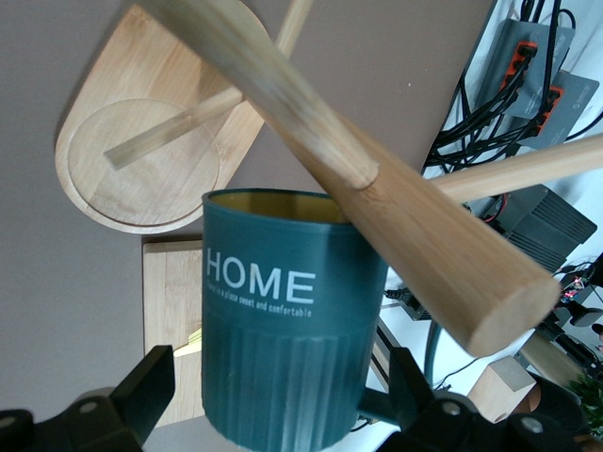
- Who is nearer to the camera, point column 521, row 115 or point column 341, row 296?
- Point column 341, row 296.
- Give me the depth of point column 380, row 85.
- 37 cm.
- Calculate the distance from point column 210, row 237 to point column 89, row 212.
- 24 cm.
